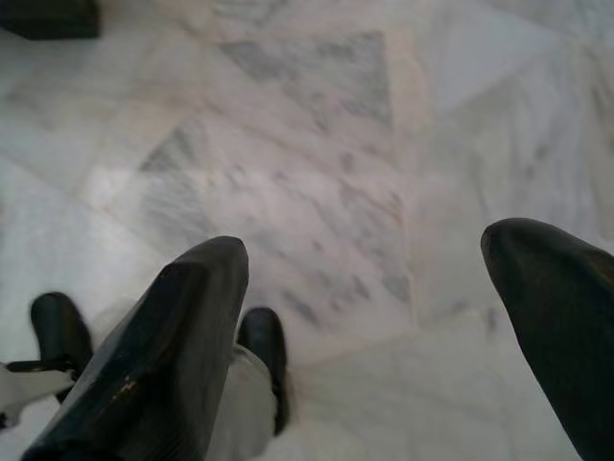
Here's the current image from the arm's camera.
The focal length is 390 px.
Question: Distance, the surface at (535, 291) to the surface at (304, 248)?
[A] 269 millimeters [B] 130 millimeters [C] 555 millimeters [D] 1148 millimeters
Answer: C

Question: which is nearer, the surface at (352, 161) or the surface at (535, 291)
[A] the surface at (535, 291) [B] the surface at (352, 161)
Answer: A

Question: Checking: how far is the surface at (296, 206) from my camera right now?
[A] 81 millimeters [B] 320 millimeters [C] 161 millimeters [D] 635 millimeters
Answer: D

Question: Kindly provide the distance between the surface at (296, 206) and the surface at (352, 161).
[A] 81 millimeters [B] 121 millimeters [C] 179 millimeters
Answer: B

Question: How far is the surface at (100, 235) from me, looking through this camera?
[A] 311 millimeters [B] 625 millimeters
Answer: B

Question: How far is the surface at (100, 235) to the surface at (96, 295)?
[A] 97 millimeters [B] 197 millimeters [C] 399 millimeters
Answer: A

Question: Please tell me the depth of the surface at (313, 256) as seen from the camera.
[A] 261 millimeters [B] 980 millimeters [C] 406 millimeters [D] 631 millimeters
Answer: D

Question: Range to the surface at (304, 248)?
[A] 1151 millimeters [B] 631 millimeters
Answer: B

